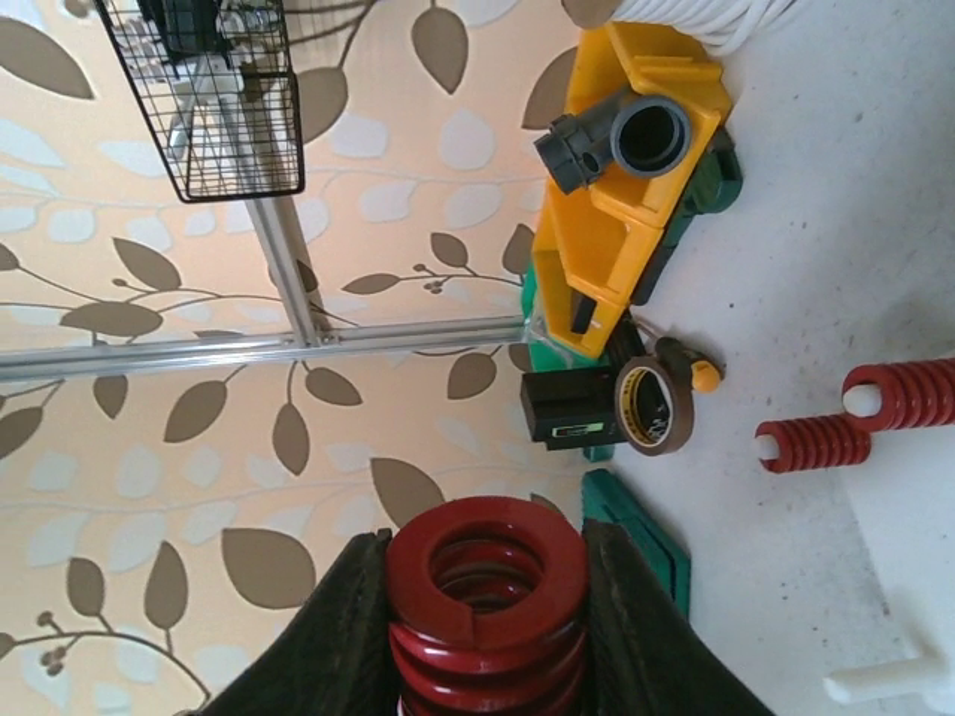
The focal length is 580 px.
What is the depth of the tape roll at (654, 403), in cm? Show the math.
Actual size ≈ 9.6 cm
Opposite edges: (655, 358), (655, 455)
Size in pixels = 455 - 358 = 97 px
Distance from the camera = focal length · actual size / size in pixels = 580 · 9.6 / 97 = 57.4 cm
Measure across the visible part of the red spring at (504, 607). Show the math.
Actual size ≈ 2.6 cm
Opposite edges: (393, 607), (581, 607)
Size in pixels = 581 - 393 = 188 px
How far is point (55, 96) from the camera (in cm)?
52.8
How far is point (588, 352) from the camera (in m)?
0.713
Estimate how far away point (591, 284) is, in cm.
62.0
